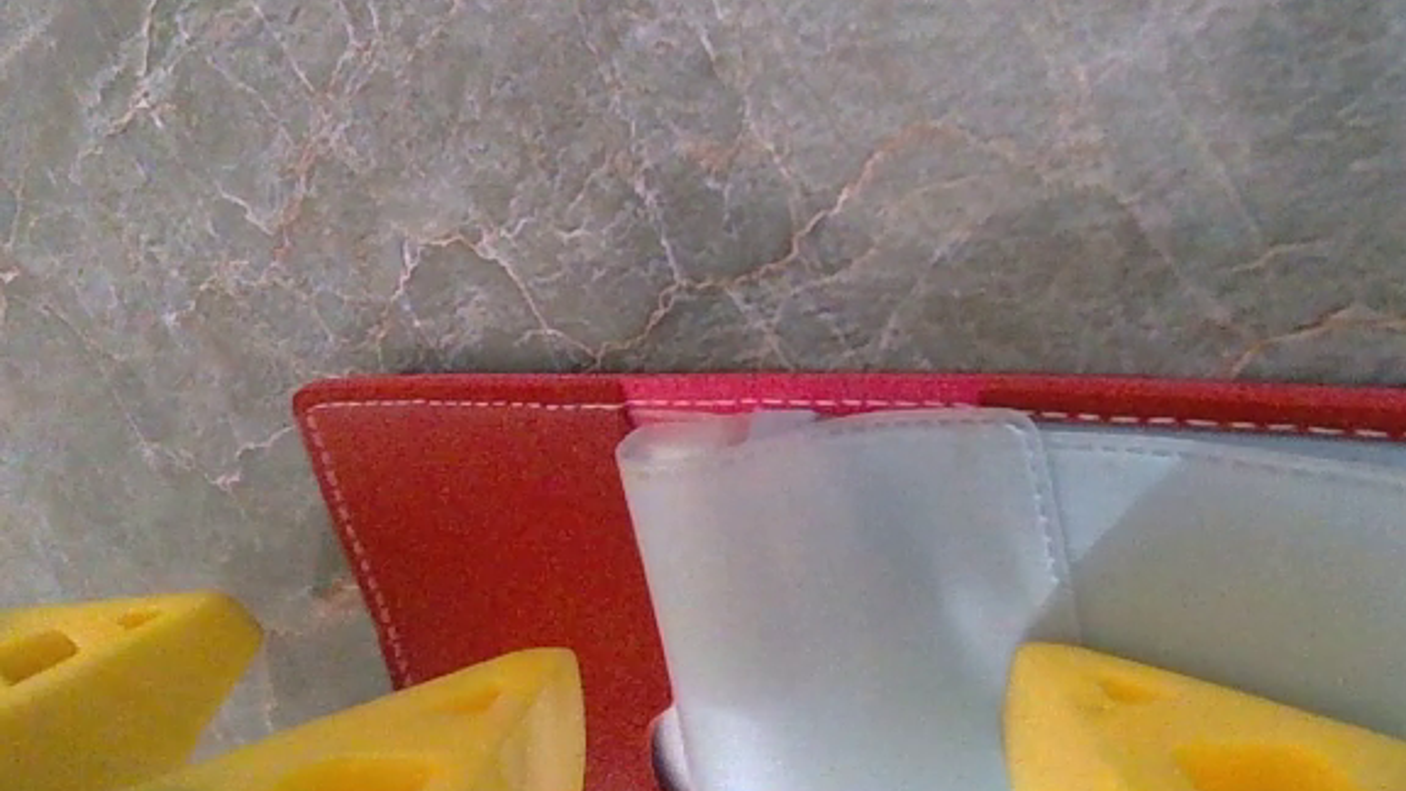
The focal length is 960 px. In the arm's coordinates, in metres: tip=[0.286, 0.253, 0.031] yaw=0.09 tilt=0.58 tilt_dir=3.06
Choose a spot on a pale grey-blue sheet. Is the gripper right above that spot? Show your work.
Pale grey-blue sheet: at (831, 555)
Going straight down, the gripper lands at: (846, 629)
Gap right in the image ≈ -0.002 m
Gap up in the image ≈ 0.008 m
Image right, in the arm's axes = (cos(yaw), sin(yaw)) = (cos(0.09), sin(0.09)) = (0.996, 0.090)
Image up, in the arm's axes = (-sin(yaw), cos(yaw)) = (-0.090, 0.996)
Move = gap right × image right + gap up × image up = -0.002 × (0.996, 0.090) + 0.008 × (-0.090, 0.996) = (-0.003, 0.008) m
New position = tip + move = (0.286, 0.253) + (-0.003, 0.008) = (0.283, 0.261) m
Length of the move = √((-0.003)² + 0.008²) = 0.009 m
Lined up (within 0.02 m)? 0.009 < 0.02, so yes
